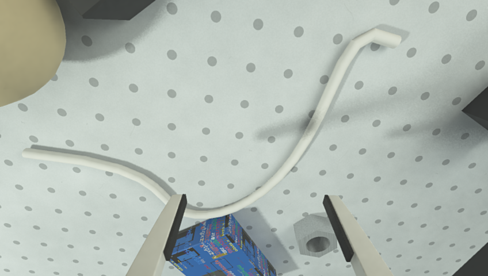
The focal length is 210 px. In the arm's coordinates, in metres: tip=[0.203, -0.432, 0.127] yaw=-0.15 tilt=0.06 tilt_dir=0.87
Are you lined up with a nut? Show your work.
Nut: pixel (312, 230)
Spot straight below the gripper: (250, 154)
Gap right in the image: about 0.051 m
Gap up in the image: about -0.064 m
Image right, in the arm's axes = (cos(yaw), sin(yaw)) = (cos(-0.15), sin(-0.15)) = (0.989, -0.149)
Image up, in the arm's axes = (-sin(yaw), cos(yaw)) = (0.149, 0.989)
Move = gap right * image right + gap up * image up = 0.051 * (0.989, -0.149) + (-0.064) * (0.149, 0.989) = (0.041, -0.071) m
Goal = tip + move = (0.203, -0.432) + (0.041, -0.071) = (0.244, -0.503) m
Length of the move = sqrt(0.041^2 + (-0.071)^2) = 0.082 m
Lined up (within 0.02 m)? 0.082 >= 0.02, so no
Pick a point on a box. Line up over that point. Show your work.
Box: pixel (218, 250)
Spot straight below the gripper: (250, 154)
Gap right in the image: about -0.026 m
Gap up in the image: about -0.078 m
Image right, in the arm's axes = (cos(yaw), sin(yaw)) = (cos(-0.15), sin(-0.15)) = (0.989, -0.149)
Image up, in the arm's axes = (-sin(yaw), cos(yaw)) = (0.149, 0.989)
Move = gap right * image right + gap up * image up = -0.026 * (0.989, -0.149) + (-0.078) * (0.149, 0.989) = (-0.037, -0.073) m
Goal = tip + move = (0.203, -0.432) + (-0.037, -0.073) = (0.166, -0.505) m
Length of the move = sqrt((-0.037)^2 + (-0.073)^2) = 0.082 m
Lined up to begin with (within 0.02 m)? 0.082 >= 0.02, so no
